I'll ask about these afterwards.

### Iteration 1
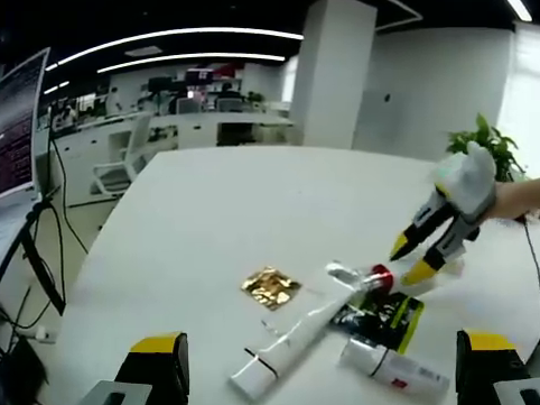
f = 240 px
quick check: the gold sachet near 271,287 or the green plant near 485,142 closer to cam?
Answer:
The gold sachet
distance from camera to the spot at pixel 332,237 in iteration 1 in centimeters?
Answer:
About 42.4 cm

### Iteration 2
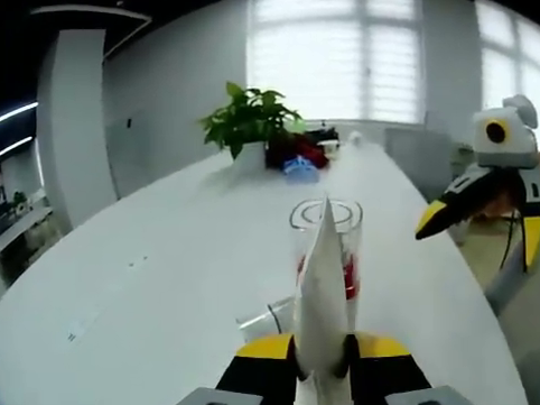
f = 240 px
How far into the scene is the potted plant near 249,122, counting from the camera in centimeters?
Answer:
About 80.0 cm

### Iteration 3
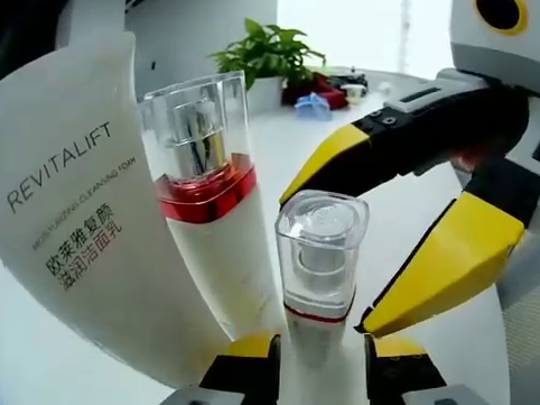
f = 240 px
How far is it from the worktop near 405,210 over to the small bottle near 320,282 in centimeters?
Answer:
About 24.7 cm
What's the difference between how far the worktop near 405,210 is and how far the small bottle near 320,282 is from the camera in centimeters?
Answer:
About 19.2 cm
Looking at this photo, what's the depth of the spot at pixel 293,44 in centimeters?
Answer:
About 72.9 cm
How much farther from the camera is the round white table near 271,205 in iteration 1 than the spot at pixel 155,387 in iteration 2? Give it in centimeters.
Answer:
36.1 cm

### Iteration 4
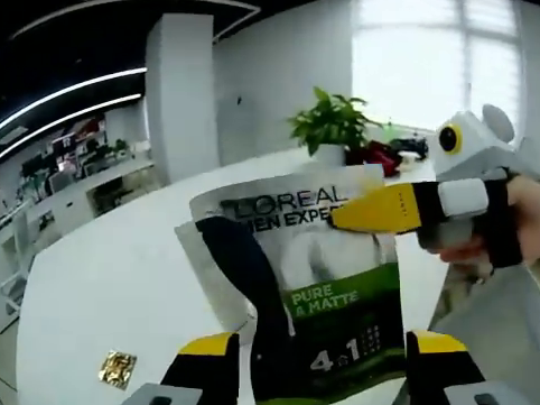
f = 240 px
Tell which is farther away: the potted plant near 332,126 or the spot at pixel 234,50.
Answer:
The spot at pixel 234,50
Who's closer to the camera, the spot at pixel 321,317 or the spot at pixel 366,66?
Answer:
The spot at pixel 321,317
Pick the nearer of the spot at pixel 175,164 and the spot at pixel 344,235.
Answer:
The spot at pixel 344,235
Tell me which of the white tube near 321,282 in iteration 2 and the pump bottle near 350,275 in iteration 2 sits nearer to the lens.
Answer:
The white tube
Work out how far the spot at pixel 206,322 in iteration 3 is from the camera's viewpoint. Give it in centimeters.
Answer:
About 9.2 cm
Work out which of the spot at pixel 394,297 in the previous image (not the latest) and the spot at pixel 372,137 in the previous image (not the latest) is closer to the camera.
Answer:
The spot at pixel 394,297 in the previous image (not the latest)
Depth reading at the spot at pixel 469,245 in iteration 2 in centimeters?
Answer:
About 132.8 cm
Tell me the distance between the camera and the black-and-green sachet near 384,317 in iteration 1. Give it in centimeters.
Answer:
About 24.7 cm
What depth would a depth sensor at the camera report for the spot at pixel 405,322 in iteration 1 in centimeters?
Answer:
About 23.7 cm
